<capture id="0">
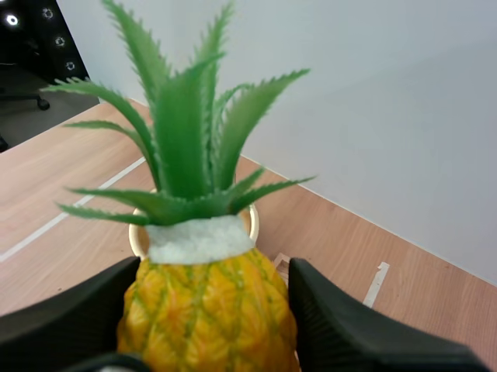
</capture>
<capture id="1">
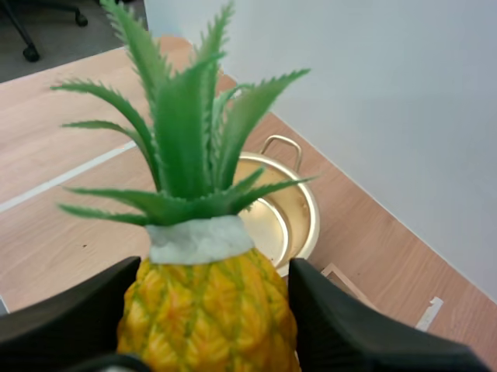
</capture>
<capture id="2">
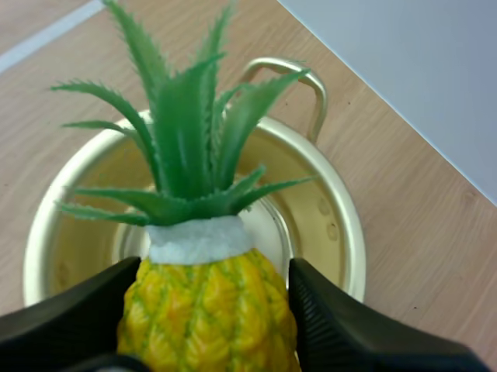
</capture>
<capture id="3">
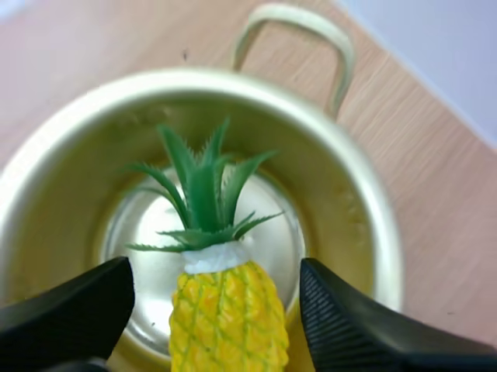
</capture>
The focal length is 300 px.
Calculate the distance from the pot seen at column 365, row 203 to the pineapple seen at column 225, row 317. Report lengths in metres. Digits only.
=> 0.074
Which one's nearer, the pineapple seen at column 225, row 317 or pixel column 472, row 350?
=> pixel column 472, row 350
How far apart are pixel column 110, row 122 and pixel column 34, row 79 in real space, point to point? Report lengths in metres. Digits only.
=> 0.112
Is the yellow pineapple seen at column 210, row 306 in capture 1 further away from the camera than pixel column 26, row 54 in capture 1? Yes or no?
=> no
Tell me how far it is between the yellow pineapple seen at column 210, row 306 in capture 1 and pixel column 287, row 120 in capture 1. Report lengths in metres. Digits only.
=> 0.468
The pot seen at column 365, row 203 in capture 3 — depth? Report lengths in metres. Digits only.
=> 0.124
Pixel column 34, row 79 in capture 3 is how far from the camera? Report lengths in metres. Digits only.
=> 0.192
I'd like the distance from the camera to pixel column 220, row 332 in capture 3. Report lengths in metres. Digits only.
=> 0.119
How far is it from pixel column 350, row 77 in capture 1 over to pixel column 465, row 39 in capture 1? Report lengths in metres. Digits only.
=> 0.130
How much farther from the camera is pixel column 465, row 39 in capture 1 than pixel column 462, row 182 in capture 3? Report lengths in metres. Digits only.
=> 0.066
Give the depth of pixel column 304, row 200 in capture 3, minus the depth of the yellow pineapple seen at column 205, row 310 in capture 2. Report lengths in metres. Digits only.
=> 0.093
